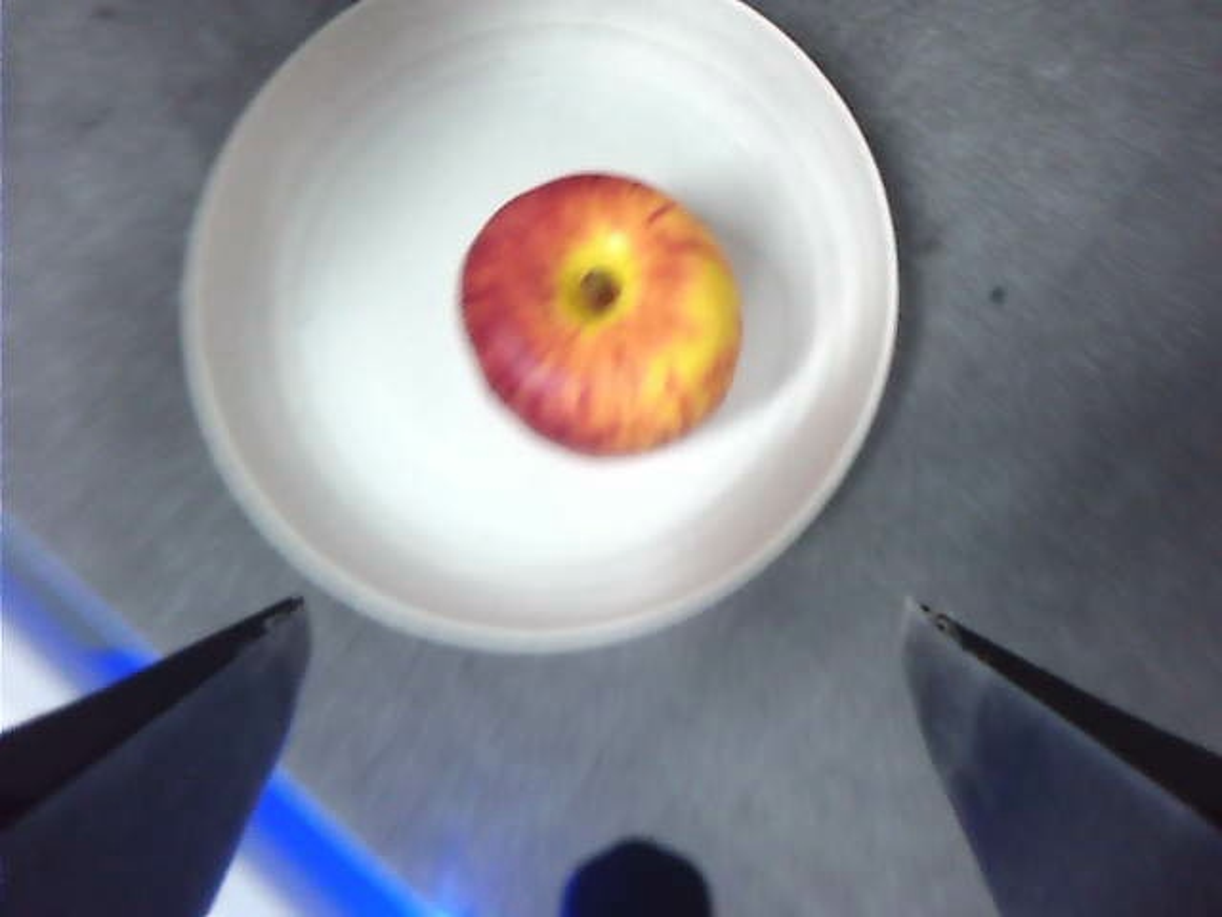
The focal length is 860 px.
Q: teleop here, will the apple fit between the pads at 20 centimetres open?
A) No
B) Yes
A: B) Yes
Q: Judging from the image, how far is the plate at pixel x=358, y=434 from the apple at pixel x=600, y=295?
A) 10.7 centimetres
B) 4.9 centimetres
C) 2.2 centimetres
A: A) 10.7 centimetres
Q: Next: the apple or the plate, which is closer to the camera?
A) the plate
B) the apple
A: B) the apple
